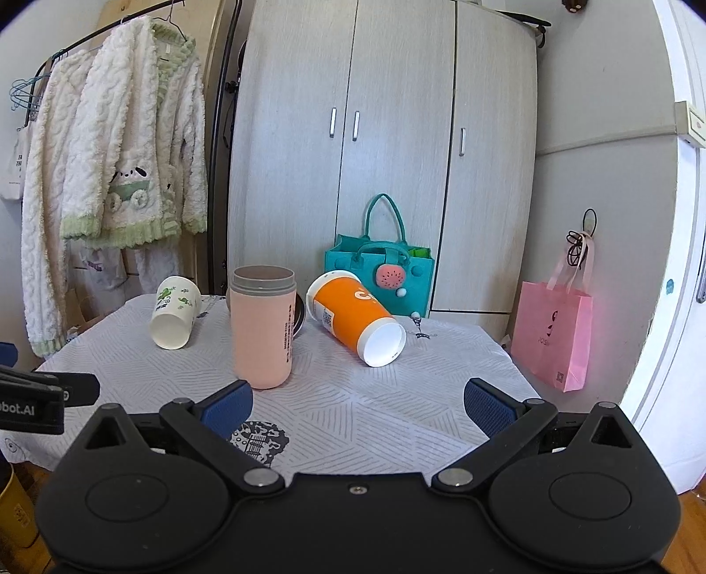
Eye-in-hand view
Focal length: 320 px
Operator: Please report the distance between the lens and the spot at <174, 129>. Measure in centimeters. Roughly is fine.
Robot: 75 centimeters.
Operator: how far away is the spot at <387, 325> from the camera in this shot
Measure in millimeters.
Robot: 365 millimeters from the camera.
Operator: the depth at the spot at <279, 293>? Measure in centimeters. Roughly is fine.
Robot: Around 28 centimeters.
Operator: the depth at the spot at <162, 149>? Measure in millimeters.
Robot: Looks like 696 millimeters.
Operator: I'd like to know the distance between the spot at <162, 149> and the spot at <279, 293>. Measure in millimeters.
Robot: ~742 millimeters
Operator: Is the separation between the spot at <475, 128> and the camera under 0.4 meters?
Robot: No.
